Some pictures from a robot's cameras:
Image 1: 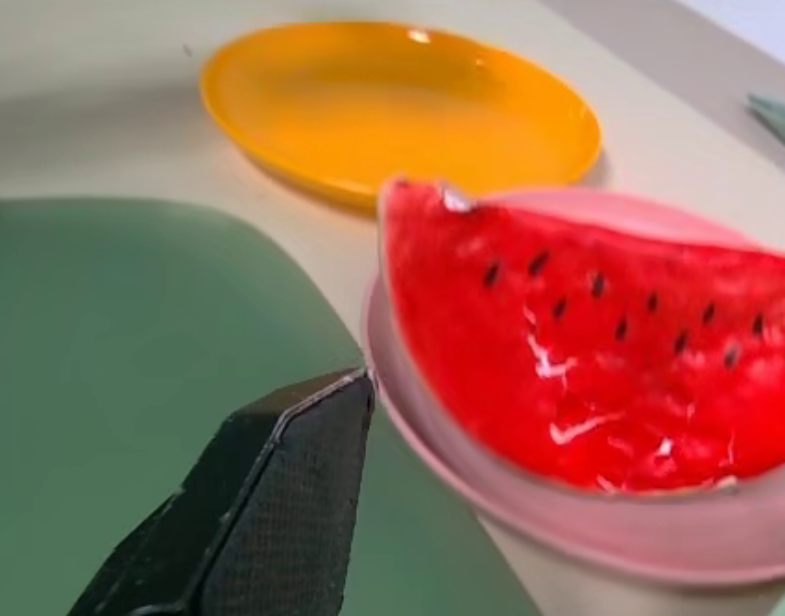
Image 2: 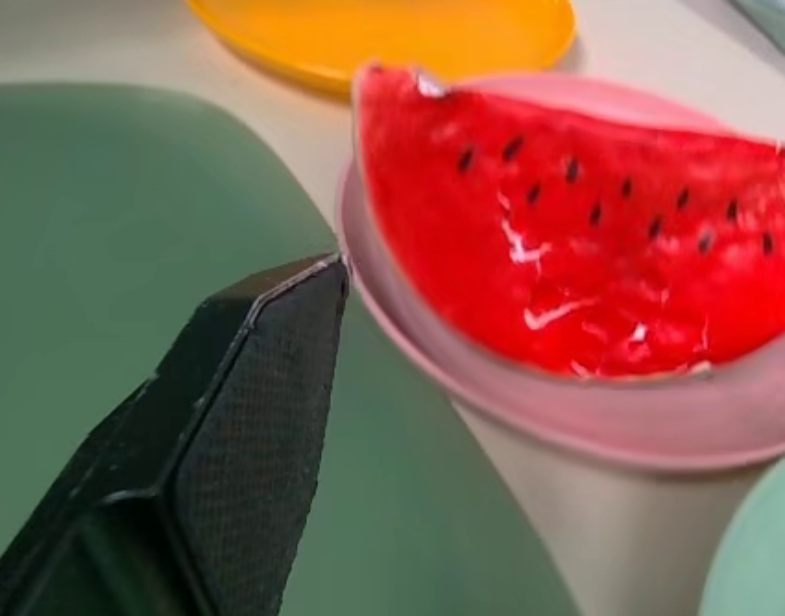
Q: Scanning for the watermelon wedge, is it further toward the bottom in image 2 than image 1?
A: no
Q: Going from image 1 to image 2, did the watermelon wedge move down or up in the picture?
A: up
